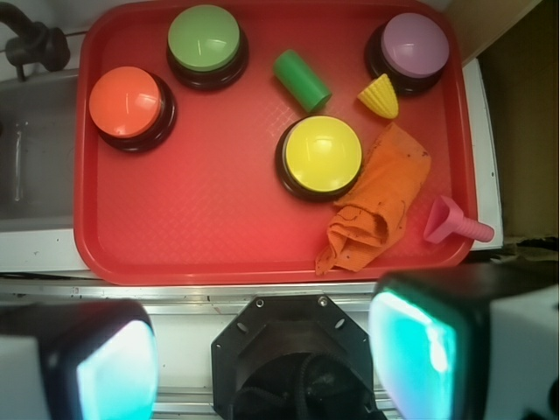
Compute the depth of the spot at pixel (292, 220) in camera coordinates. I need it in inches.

12.0 inches.

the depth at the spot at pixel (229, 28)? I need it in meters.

0.284 meters.

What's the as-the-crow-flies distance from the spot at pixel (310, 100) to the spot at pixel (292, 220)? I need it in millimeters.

125 millimeters.

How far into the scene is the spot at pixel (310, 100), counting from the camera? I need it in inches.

11.6 inches.

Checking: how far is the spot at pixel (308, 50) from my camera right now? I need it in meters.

0.319 meters.

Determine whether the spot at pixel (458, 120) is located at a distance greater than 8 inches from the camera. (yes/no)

Yes.

